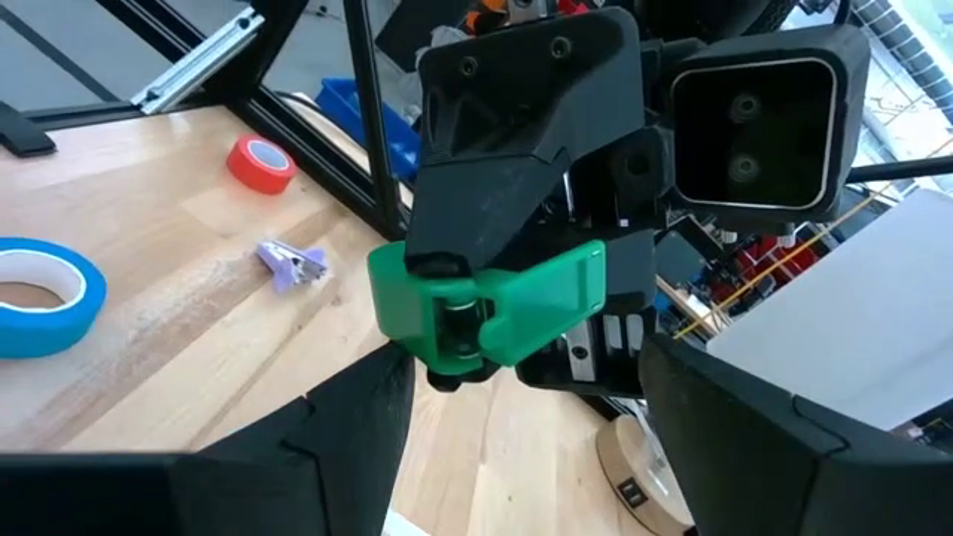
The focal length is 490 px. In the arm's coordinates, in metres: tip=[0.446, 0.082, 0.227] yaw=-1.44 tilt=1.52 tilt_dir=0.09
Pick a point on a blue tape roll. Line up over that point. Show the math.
Blue tape roll: at (40, 332)
Where the gripper would land: (525, 355)
Offset right in the image ≈ -0.137 m
Offset up in the image ≈ 0.113 m
Image right, in the arm's axes = (cos(yaw), sin(yaw)) = (cos(-1.44), sin(-1.44)) = (0.130, -0.991)
Image up, in the arm's axes = (-sin(yaw), cos(yaw)) = (0.991, 0.130)
Move = offset right × image right + offset up × image up = -0.137 × (0.130, -0.991) + 0.113 × (0.991, 0.130) = (0.094, 0.150) m
New position = tip + move = (0.446, 0.082) + (0.094, 0.150) = (0.540, 0.232) m
Distance to move = √(0.094² + 0.150²) = 0.177 m
Lined up before the move (within 0.02 m)? 0.177 ≥ 0.02, so no
